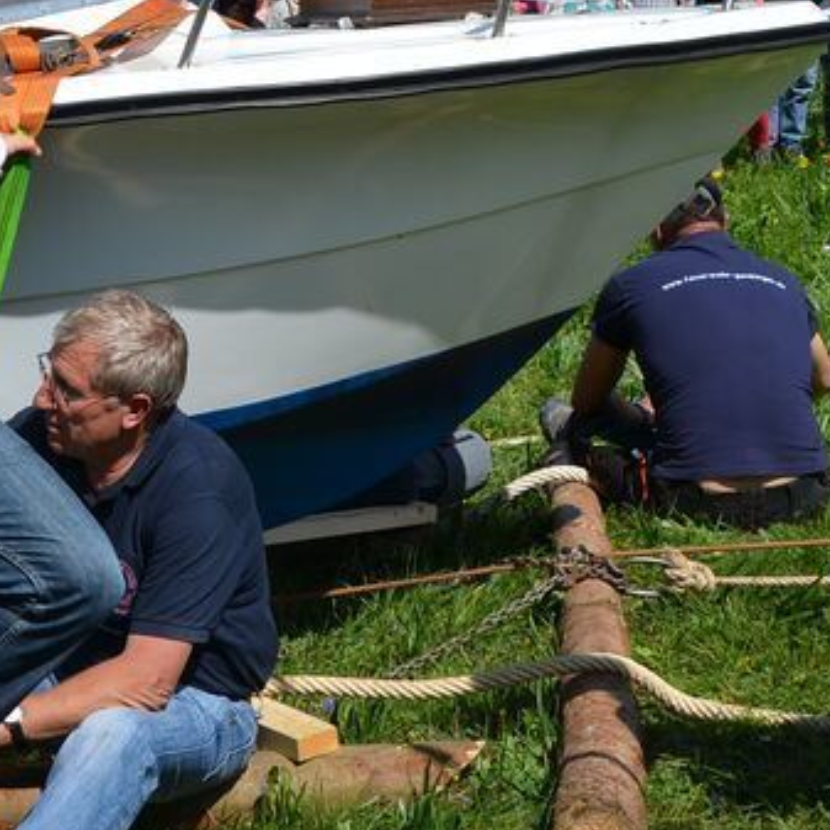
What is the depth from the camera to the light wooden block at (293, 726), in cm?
450.8
